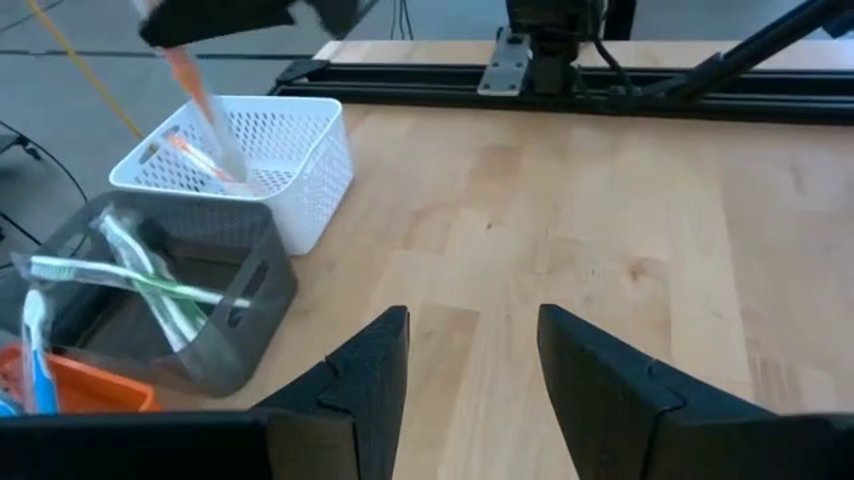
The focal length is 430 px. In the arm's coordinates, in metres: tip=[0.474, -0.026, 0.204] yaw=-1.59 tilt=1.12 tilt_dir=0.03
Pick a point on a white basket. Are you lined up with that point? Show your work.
White basket: pixel (288, 131)
Spot straight below the gripper: below the image
Error right in the image: about -0.181 m
Error up in the image: about 0.355 m
Image right, in the arm's axes = (cos(yaw), sin(yaw)) = (cos(-1.59), sin(-1.59)) = (-0.019, -1.000)
Image up, in the arm's axes = (-sin(yaw), cos(yaw)) = (1.000, -0.019)
Move = error right * image right + error up * image up = -0.181 * (-0.019, -1.000) + 0.355 * (1.000, -0.019) = (0.358, 0.174) m
Target = tip + move = (0.474, -0.026) + (0.358, 0.174) = (0.832, 0.148) m
Length of the move = sqrt(0.358^2 + 0.174^2) = 0.398 m
Lined up (within 0.02 m)? 0.398 >= 0.02, so no
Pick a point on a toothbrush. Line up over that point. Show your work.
Toothbrush: pixel (36, 308)
Spot straight below the gripper: below the image
Error right in the image: about -0.317 m
Error up in the image: about 0.124 m
Image right, in the arm's axes = (cos(yaw), sin(yaw)) = (cos(-1.59), sin(-1.59)) = (-0.019, -1.000)
Image up, in the arm's axes = (-sin(yaw), cos(yaw)) = (1.000, -0.019)
Move = error right * image right + error up * image up = -0.317 * (-0.019, -1.000) + 0.124 * (1.000, -0.019) = (0.130, 0.315) m
Target = tip + move = (0.474, -0.026) + (0.130, 0.315) = (0.604, 0.289) m
Length of the move = sqrt(0.130^2 + 0.315^2) = 0.341 m
Lined up to begin with (within 0.02 m)? 0.341 >= 0.02, so no
